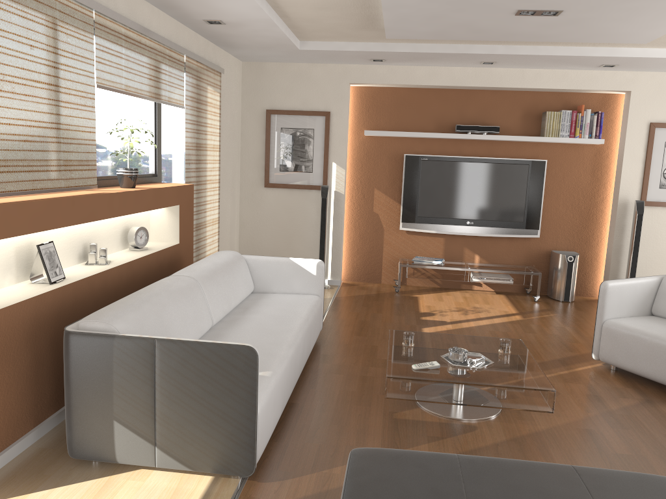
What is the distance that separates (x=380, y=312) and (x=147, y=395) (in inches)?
132

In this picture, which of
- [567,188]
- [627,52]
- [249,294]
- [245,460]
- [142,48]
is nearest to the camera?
[245,460]

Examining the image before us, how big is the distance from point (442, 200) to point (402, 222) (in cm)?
53

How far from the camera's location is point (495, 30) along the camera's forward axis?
14.8 feet

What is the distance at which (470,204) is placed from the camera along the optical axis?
663cm

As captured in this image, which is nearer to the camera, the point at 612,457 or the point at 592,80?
the point at 612,457

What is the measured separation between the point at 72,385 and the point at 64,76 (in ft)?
5.45

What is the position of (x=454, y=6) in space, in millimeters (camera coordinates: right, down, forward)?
(817, -1632, 3864)

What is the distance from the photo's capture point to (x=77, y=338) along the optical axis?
8.38 feet

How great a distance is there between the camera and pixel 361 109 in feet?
22.0

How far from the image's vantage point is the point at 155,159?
4.92 m

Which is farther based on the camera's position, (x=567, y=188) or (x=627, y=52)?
(x=567, y=188)

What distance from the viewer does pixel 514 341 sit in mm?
3891

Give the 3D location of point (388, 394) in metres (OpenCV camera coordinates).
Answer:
(0.31, 0.81, 3.22)

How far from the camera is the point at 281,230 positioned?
677cm

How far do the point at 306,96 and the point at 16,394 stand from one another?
4.62 m

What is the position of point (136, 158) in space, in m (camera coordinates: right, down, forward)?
(-1.57, -0.73, 4.63)

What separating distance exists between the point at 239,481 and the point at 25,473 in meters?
0.97

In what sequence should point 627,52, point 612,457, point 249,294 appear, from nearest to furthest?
point 612,457 < point 249,294 < point 627,52

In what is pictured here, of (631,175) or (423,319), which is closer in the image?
(423,319)

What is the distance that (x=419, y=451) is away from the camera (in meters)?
2.28

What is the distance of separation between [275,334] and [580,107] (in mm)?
4616

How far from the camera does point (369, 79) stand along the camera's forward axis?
21.0 feet
